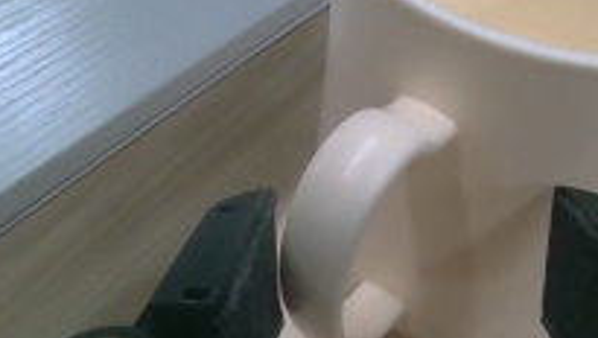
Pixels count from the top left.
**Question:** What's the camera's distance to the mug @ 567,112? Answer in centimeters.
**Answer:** 8.6 centimeters

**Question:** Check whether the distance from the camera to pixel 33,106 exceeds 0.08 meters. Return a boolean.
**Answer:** True

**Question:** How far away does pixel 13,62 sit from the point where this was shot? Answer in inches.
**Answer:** 7.8 inches

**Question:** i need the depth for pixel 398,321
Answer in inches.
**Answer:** 5.7 inches

